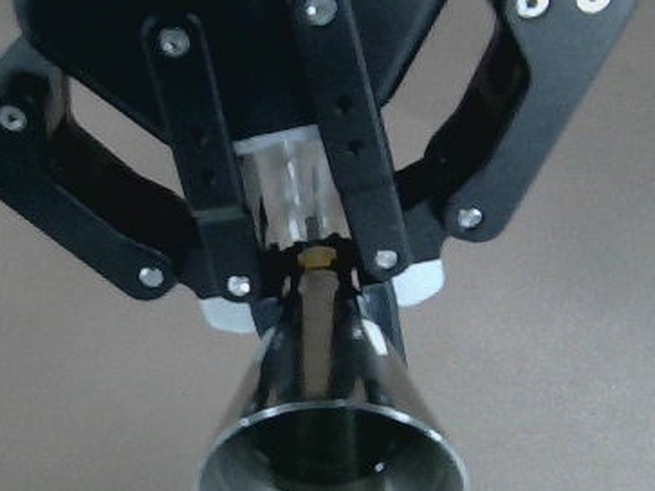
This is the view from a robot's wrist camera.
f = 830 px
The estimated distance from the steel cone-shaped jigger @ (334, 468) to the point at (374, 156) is 7.5 cm.
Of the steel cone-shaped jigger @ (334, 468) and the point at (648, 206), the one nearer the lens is the steel cone-shaped jigger @ (334, 468).
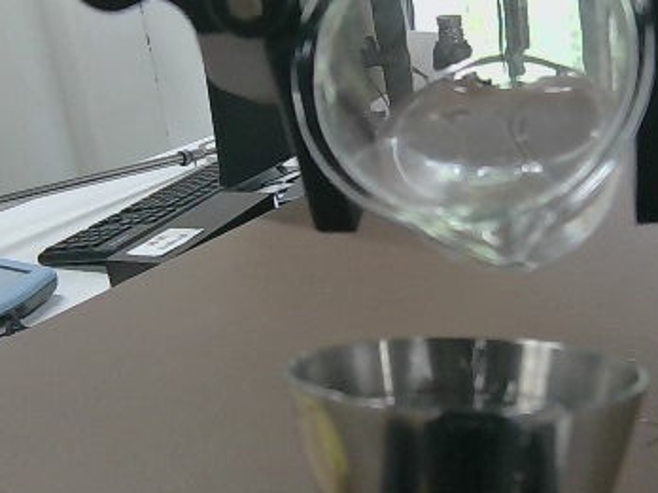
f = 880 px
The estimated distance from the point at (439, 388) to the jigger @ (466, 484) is 4.9 cm.
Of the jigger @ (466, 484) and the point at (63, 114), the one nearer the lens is the jigger @ (466, 484).
